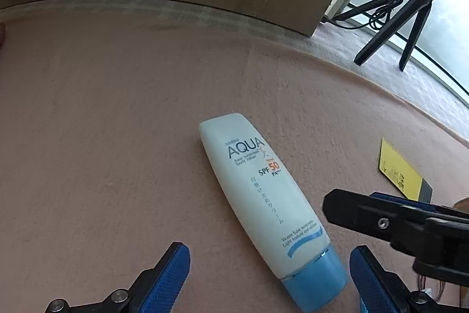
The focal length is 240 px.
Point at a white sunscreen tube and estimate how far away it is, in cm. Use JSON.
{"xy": [257, 194], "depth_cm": 14.0}
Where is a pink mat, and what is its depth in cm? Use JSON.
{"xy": [90, 146], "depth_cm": 13.3}
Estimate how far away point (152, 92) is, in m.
0.166
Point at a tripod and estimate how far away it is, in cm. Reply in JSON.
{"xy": [396, 24], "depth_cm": 25.4}
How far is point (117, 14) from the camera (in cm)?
18.1
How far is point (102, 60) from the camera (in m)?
0.158
